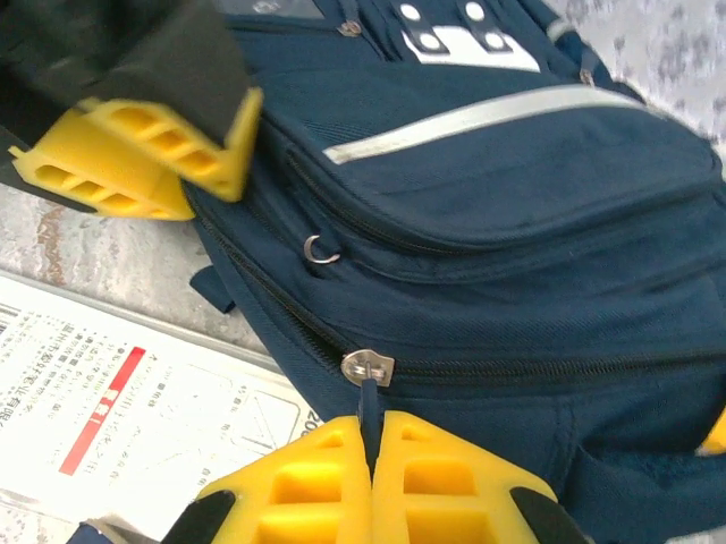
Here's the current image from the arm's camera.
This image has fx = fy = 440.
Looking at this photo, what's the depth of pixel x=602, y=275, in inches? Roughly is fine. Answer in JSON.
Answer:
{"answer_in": 6}
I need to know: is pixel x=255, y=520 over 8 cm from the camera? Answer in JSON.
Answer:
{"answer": false}
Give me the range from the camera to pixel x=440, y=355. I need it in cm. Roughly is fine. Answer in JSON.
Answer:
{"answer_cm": 15}
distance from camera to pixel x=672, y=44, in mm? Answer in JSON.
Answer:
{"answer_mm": 435}
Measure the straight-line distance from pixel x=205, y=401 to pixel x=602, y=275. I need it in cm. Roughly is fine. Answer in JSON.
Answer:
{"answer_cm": 17}
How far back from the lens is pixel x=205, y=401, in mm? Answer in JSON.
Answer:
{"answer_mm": 189}
